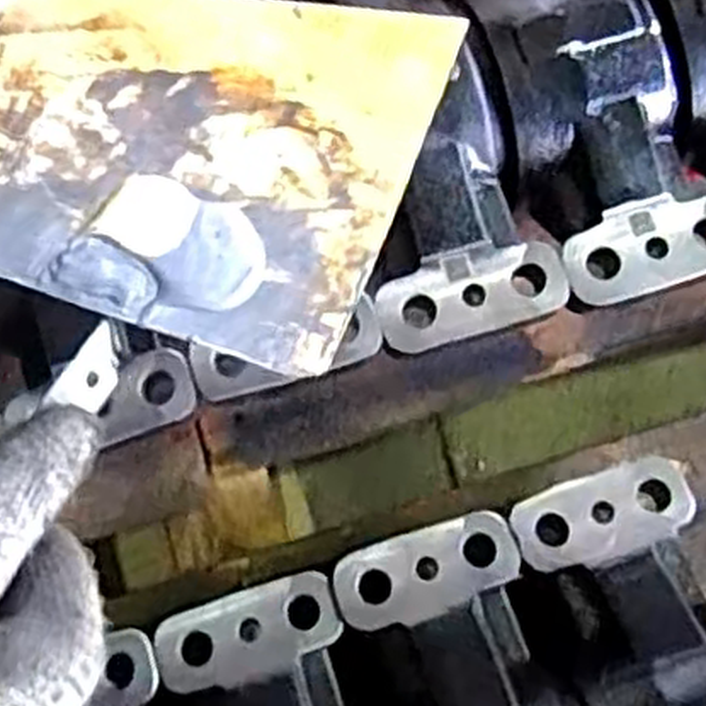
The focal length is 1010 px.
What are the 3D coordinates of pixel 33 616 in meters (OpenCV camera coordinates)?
(-0.075, 0.061, 0.239)

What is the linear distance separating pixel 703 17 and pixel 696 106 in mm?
41

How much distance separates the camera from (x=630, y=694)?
1.410ft

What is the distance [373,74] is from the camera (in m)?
0.277

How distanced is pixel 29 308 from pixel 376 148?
0.217 meters

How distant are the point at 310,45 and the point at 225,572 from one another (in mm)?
308

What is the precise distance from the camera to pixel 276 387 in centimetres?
42.8

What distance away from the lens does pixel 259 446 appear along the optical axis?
0.518 m

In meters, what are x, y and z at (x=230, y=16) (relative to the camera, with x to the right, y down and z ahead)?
(-0.033, -0.092, 0.266)

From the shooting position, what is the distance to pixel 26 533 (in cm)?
24.1

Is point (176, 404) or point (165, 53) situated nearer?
point (165, 53)

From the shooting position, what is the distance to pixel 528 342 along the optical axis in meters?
0.529

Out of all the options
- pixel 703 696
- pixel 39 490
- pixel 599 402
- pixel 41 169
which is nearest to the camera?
pixel 39 490

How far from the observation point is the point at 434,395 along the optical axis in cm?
52.6

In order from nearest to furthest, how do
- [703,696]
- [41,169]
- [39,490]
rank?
[39,490]
[41,169]
[703,696]

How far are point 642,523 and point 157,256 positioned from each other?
282 mm

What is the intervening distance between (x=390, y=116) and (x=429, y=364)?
251 millimetres

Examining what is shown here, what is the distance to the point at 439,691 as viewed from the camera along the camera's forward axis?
0.444 m

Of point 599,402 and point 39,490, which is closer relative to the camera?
point 39,490

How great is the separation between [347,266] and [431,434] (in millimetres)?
359

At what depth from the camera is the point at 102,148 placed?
10.75 inches

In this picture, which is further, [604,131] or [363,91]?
[604,131]

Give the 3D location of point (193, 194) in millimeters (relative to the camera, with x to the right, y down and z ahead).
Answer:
(-46, -45, 280)
